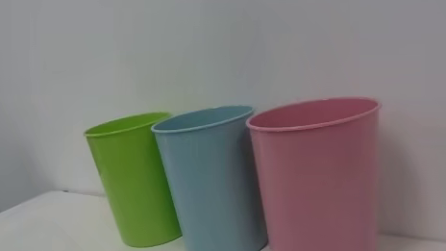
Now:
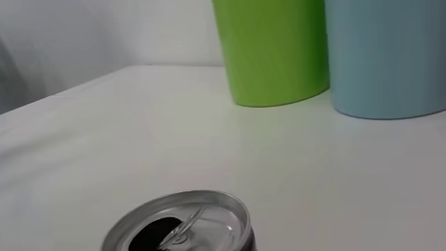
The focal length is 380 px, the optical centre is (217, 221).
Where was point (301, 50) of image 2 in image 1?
[163, 210]
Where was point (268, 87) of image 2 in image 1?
[143, 234]
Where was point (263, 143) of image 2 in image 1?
out of view
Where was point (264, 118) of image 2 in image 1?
out of view
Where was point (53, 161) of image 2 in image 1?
out of view
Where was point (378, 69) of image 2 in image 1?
[203, 234]
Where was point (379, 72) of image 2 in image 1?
[204, 236]
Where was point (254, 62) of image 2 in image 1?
[130, 219]
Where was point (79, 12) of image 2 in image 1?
[4, 146]
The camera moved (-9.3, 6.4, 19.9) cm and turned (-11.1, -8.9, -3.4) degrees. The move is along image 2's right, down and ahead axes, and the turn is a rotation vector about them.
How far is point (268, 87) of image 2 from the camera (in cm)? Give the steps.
In image 1: (143, 234)
Lens distortion: small
With the camera's turn undone = (143, 234) rotated by (11.1, 8.9, 3.4) degrees = (204, 158)
Parallax in y = 158 − 87 = 71 px
Pixels from centre = 158 − 221 = -63 px
Depth = (focal length × move down − pixels from centre × move ahead) / parallax = (380 × 6.4 − (-63) × 19.9) / 71 = (2432 − (-1253.7)) / 71 = 3685.7 / 71 = 51.9 cm
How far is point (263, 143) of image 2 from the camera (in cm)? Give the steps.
In image 1: out of view, so can't triangulate
Depth by eye ≈ 42.8 cm
